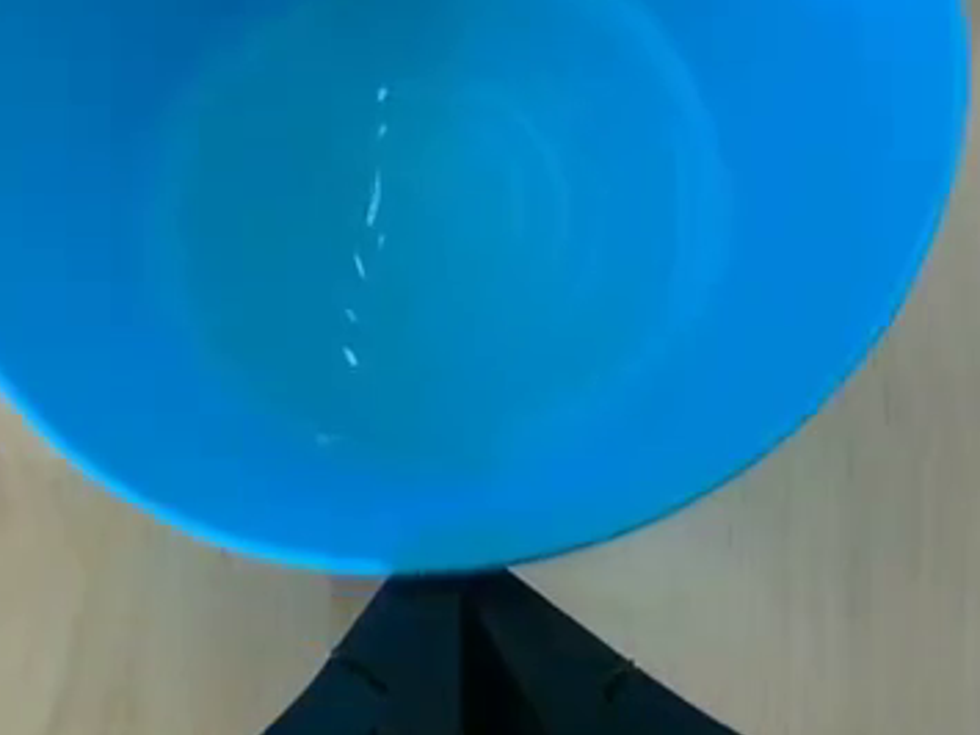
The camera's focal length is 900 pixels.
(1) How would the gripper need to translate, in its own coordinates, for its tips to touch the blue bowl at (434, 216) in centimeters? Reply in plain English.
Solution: To get to the blue bowl: 0.2 centimeters to the left, 3.9 centimeters up and 5.1 centimeters forward.
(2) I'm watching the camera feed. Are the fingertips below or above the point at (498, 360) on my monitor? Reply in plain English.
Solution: The fingertips appear below the point at (498, 360) in the photo.
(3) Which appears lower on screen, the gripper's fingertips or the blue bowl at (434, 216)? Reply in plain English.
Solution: In the image, the gripper's fingertips appear lower than the blue bowl at (434, 216).
